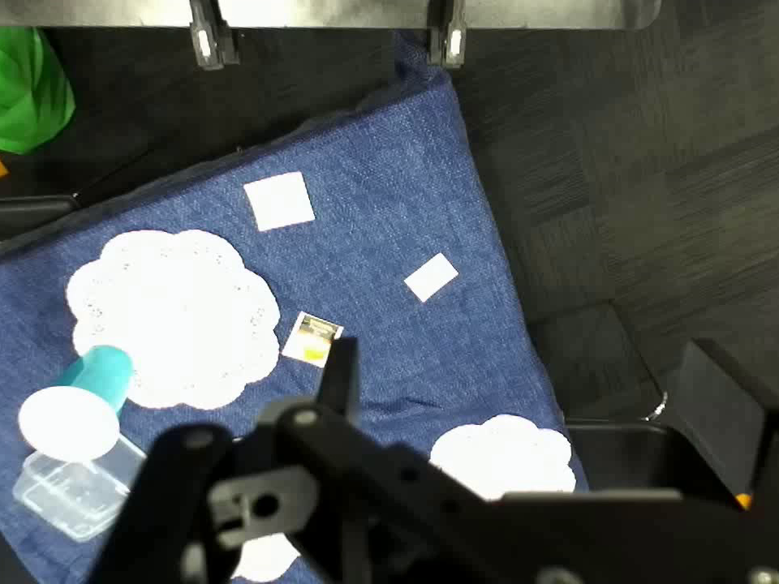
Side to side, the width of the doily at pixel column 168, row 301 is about 23.4 cm.
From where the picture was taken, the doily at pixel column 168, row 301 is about 71.2 cm away.
